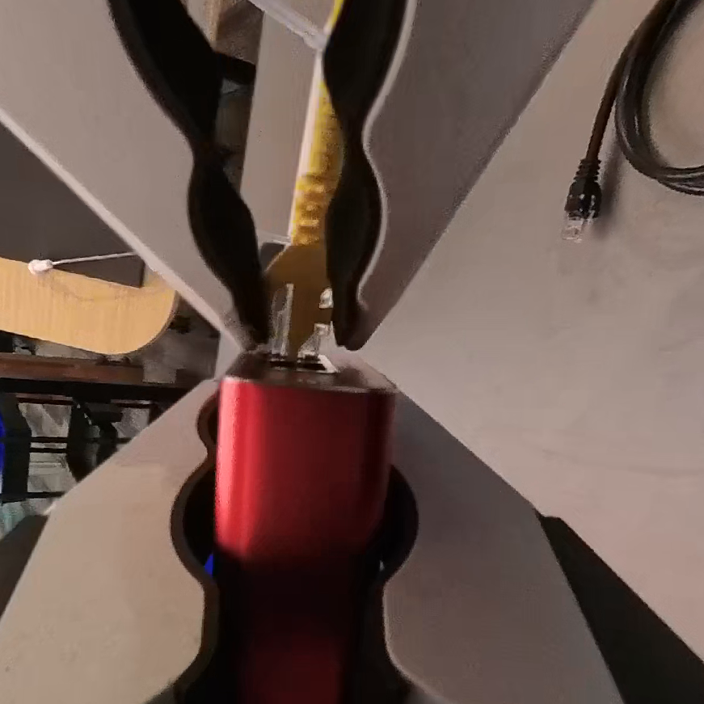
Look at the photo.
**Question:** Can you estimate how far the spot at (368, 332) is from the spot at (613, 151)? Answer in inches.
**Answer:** Approximately 11.9 in.

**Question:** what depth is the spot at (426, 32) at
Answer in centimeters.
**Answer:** The spot at (426, 32) sits about 6.9 cm away.

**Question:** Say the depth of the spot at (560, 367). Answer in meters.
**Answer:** Roughly 0.373 m.

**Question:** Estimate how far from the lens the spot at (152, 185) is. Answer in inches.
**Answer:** It's about 3.1 in away.

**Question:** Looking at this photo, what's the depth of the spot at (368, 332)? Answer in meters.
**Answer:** That's 0.107 m.

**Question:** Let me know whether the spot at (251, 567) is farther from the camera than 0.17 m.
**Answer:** no

